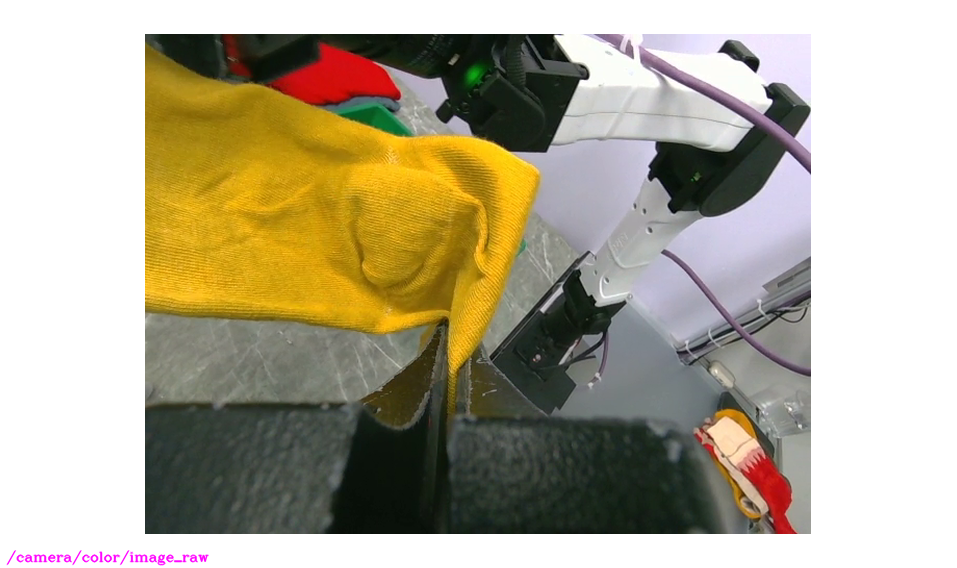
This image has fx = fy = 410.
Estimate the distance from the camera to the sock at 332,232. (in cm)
14.0 cm
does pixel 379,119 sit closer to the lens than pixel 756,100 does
no
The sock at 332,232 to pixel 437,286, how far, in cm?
4.1 cm
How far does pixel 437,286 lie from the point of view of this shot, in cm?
14.2 cm
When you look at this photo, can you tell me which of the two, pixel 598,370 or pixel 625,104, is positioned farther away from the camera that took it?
pixel 598,370
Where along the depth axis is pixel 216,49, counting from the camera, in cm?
14.9 cm
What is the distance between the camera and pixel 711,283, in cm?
79.7 cm
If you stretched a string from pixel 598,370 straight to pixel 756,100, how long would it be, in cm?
48.3 cm
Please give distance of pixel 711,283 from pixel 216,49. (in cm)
86.0 cm
